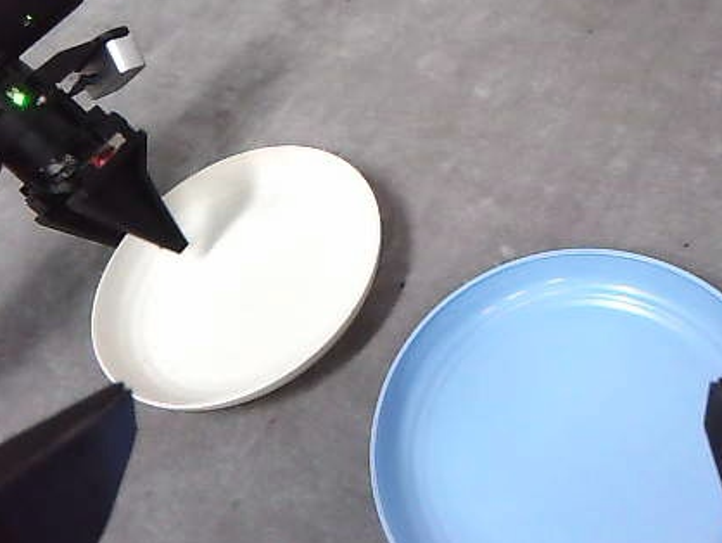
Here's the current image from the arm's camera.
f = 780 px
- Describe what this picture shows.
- A white plate and a blue plate are on a grey surface, with a black robotic gripper reaching over the white plate, which looks tilted, and dark gripper fingers at the lower left and right edges.
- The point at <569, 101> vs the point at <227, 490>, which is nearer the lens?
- The point at <227, 490>.
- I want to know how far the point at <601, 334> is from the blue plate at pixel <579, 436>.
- 2.2 in.
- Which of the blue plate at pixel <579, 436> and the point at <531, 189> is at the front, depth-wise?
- The blue plate at pixel <579, 436>.
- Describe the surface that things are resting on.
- It is a flat, mottled grey surface with a few small dark specks.
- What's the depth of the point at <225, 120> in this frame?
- 25.0 in.
